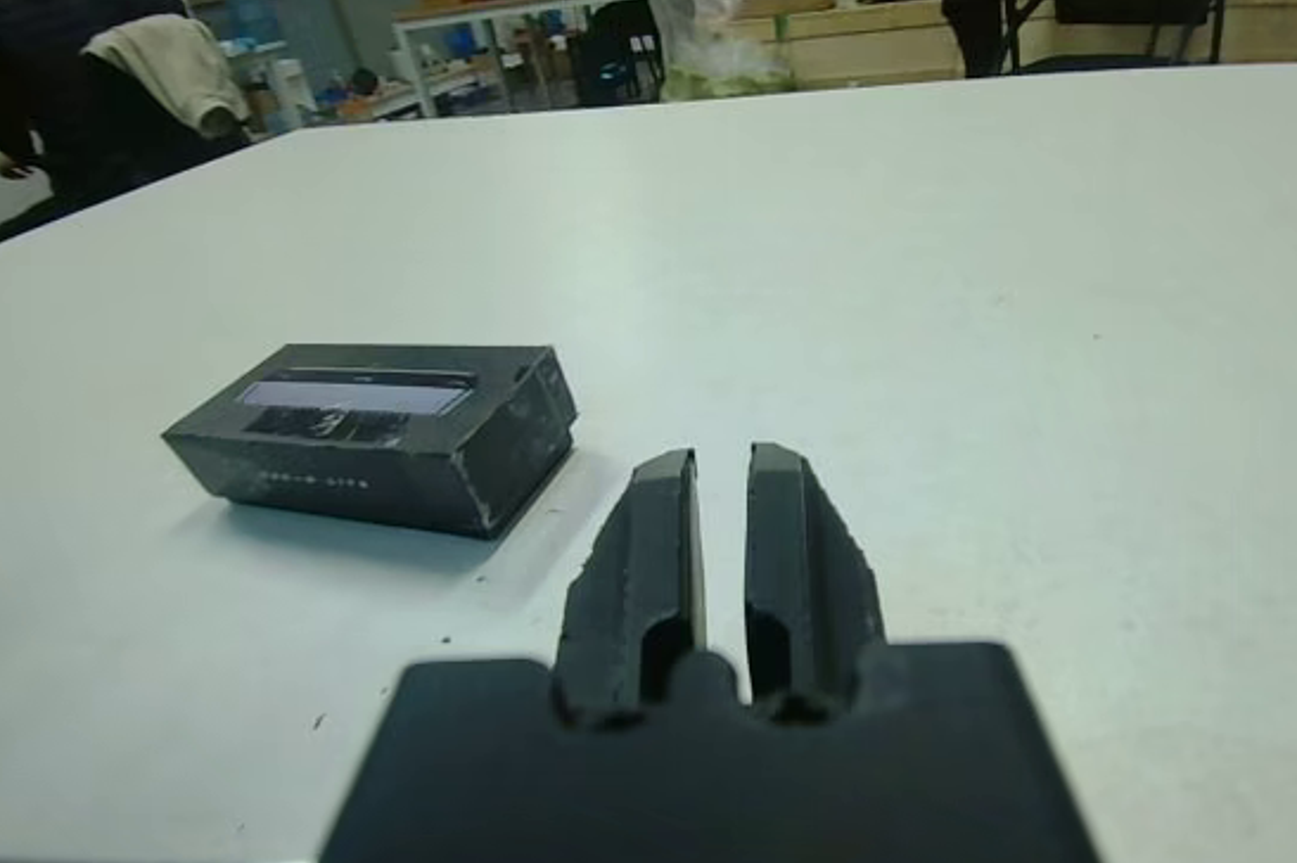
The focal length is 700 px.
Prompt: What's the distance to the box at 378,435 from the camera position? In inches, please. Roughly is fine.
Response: It's 8 inches away.

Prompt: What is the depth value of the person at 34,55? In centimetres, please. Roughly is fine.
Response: Approximately 145 centimetres.

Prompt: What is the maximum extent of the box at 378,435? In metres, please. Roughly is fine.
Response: around 0.13 metres

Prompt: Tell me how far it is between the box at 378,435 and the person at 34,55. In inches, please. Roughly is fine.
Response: Straight line: 83 inches.

